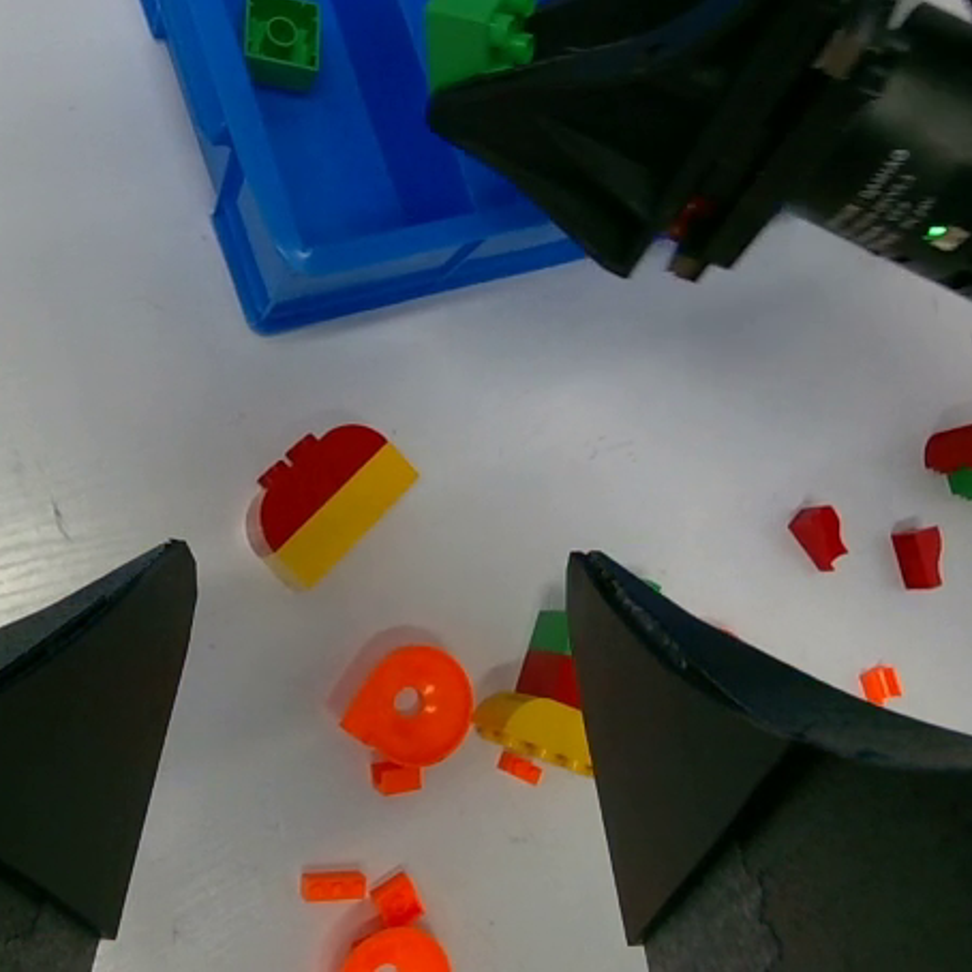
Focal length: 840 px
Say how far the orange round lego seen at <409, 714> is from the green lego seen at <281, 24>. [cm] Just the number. 29.5
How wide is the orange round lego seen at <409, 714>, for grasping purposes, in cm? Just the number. 4.7
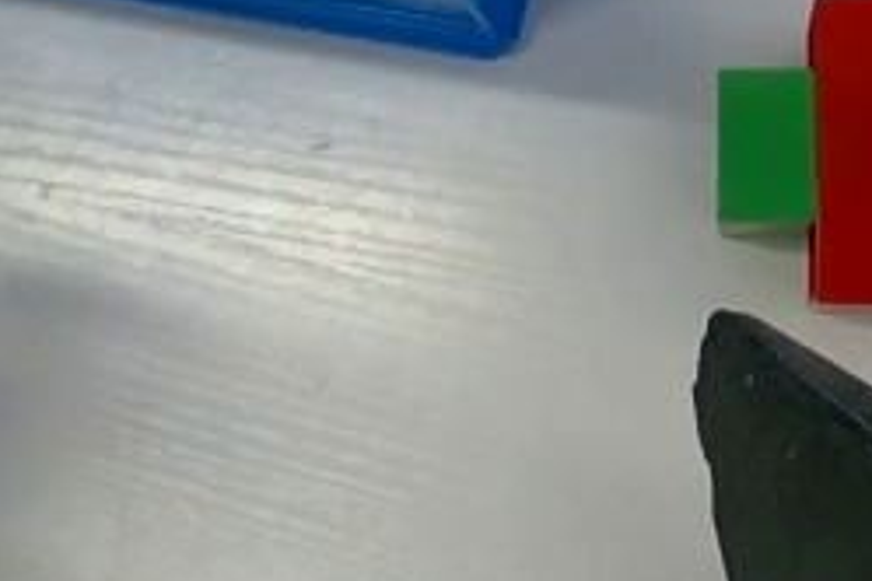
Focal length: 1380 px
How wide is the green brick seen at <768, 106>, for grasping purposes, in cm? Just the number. 1.8
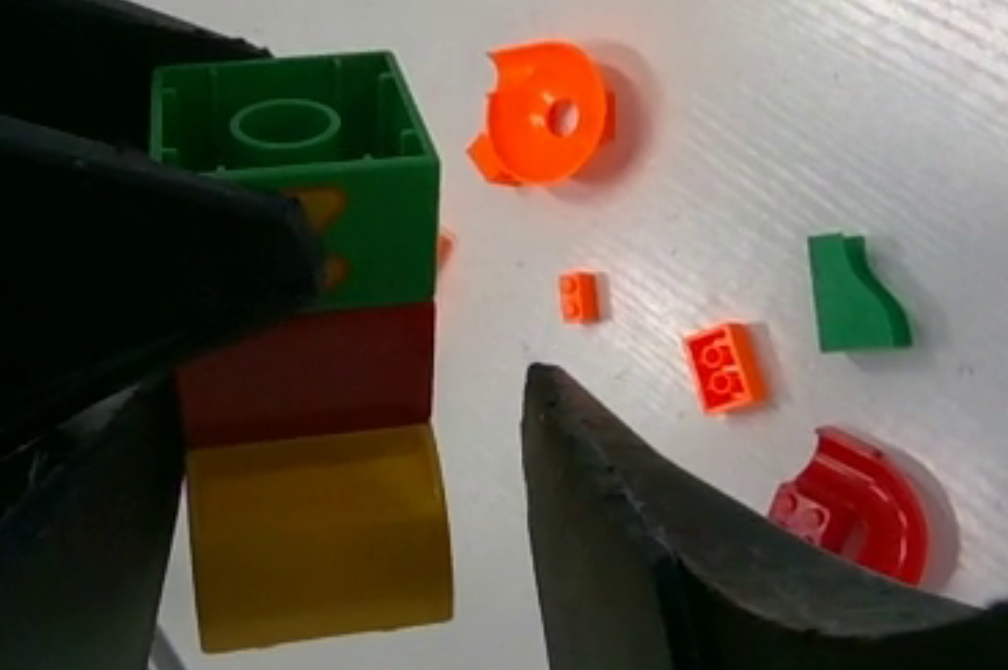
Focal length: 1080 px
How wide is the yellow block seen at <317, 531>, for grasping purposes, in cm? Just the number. 3.1
